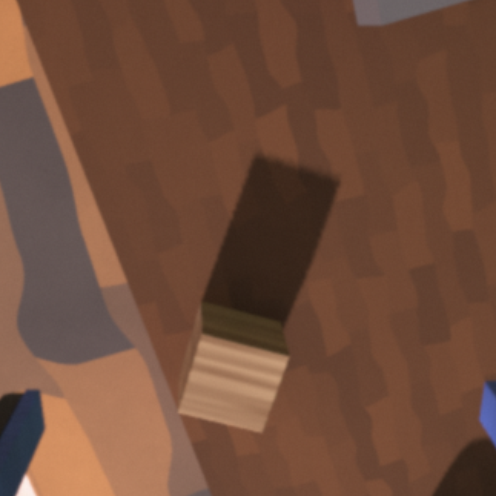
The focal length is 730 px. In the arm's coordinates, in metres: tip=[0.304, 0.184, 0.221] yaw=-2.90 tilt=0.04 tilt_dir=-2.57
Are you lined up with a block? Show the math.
Block: pixel (232, 367)
Spot straight below the gripper: (228, 204)
Offset right in the image ≈ 0.000 m
Offset up in the image ≈ -0.044 m
Image right, in the arm's axes = (cos(yaw), sin(yaw)) = (cos(-2.90), sin(-2.90)) = (-0.971, -0.239)
Image up, in the arm's axes = (-sin(yaw), cos(yaw)) = (0.239, -0.971)
Move = offset right × image right + offset up × image up = 0.000 × (-0.971, -0.239) + (-0.044) × (0.239, -0.971) = (-0.011, 0.043) m
Goal = tip + move = (0.304, 0.184) + (-0.011, 0.043) = (0.293, 0.227) m
Distance to move = √((-0.011)² + 0.043²) = 0.044 m
Lined up (within 0.02 m)? 0.044 ≥ 0.02, so no
